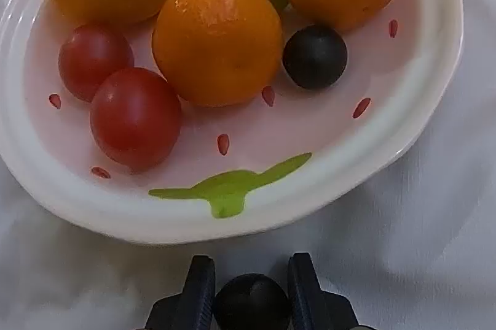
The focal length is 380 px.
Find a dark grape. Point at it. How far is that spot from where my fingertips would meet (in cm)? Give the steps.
Where the fingertips would meet: at (254, 275), depth ≈ 12.9 cm
Dark grape: at (314, 56), depth ≈ 12.2 cm
Ahead = object depth - fingertip depth = 12.2 - 12.9 = -0.7 cm
Right of the fingertips ≈ 2.0 cm
Down from the fingertips ≈ -7.5 cm
Total distance = sqrt(ahead^2 + right^2 + down^2) = sqrt((-0.7)^2 + 2.0^2 + (-7.5)^2) = 7.8 cm
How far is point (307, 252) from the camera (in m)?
0.115
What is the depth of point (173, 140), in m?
0.121
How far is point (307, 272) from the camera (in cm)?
10.5
